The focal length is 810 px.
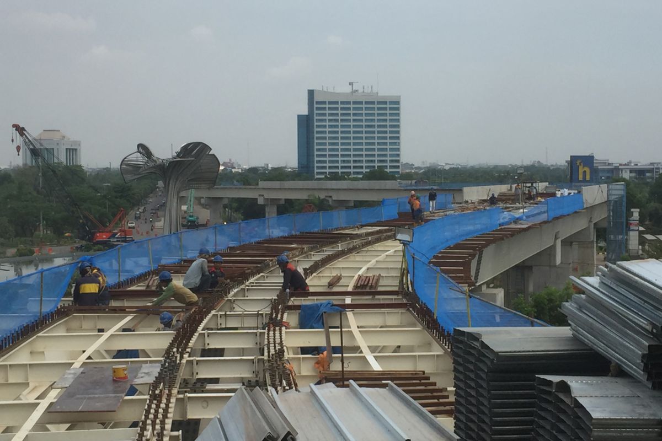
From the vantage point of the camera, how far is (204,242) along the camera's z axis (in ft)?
84.8

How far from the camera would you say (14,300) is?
1325 cm

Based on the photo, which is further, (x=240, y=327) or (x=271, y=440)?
(x=240, y=327)

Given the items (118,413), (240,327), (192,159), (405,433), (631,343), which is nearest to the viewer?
(631,343)

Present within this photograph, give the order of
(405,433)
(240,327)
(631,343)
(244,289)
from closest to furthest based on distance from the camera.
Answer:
(631,343), (405,433), (240,327), (244,289)

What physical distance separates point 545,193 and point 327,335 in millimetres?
66649

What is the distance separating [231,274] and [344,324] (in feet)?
20.7

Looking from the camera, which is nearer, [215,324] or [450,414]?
[450,414]

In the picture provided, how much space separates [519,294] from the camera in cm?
6028

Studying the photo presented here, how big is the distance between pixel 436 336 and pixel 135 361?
4.80 m

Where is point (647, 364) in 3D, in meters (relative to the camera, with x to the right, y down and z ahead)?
(2.04, 0.93, 5.22)

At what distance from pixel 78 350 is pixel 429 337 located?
18.5 feet

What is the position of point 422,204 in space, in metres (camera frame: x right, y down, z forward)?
(5.68, -1.01, 50.44)

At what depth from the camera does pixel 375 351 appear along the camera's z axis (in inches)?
556

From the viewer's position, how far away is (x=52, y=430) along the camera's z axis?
896cm

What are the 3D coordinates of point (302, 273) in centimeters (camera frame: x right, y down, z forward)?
(-71, 131, 2025)

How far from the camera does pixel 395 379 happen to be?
10523 millimetres

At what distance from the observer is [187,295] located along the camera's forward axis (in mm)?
15469

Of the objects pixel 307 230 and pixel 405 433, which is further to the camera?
pixel 307 230

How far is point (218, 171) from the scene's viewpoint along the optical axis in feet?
164

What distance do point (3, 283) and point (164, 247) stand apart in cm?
1008

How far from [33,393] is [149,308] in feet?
15.4

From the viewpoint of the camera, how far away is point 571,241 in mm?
68188
